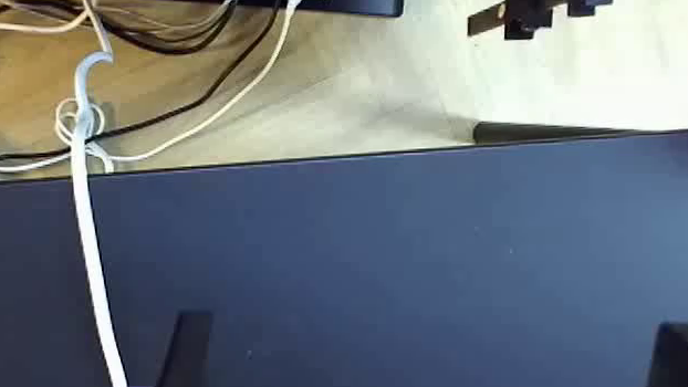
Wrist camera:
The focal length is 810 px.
Distance of the point at x=598, y=184 from the lens?

0.613 m

Distance of the point at x=48, y=253 from the lens?

0.559 m

Distance of the point at x=664, y=45 from the lens?

1.375 m

Distance of the point at x=186, y=217 from the lens?

0.573 m

Distance of the point at x=388, y=355 from the lens?

0.605 m

Distance of the point at x=79, y=205 from the lens?

0.550 m

The point at x=196, y=302 — depth?

0.580 m

Taking depth into account, what's the distance between the point at x=388, y=355 and the point at x=186, y=217?

0.182 m

